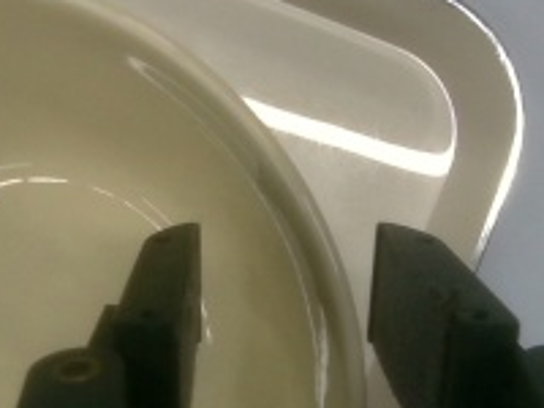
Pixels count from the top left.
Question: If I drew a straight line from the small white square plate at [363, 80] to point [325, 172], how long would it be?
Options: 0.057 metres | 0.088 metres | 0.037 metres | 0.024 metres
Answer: 0.024 metres

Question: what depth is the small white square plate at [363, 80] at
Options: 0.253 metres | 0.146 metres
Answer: 0.146 metres

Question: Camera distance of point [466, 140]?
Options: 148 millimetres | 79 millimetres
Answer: 148 millimetres

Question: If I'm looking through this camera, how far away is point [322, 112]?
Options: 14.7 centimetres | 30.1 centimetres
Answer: 14.7 centimetres

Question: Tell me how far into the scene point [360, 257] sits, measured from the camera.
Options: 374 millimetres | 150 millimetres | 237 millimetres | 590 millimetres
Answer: 150 millimetres

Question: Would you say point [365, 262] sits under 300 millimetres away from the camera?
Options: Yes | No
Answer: Yes

